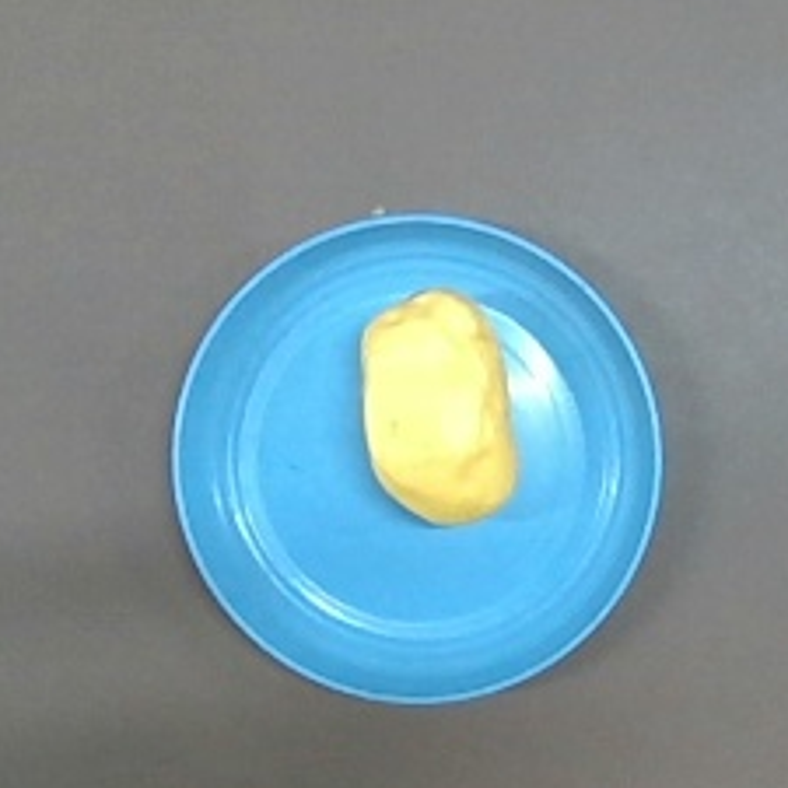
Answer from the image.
<question>False or true: the yellow potato is not smaller than the blue plate near (386,607) in real life?</question>
<answer>false</answer>
<question>If only a small saucer is free to put one down on, which would fit on it less easily, the blue plate near (386,607) or the yellow potato?</question>
<answer>the blue plate</answer>
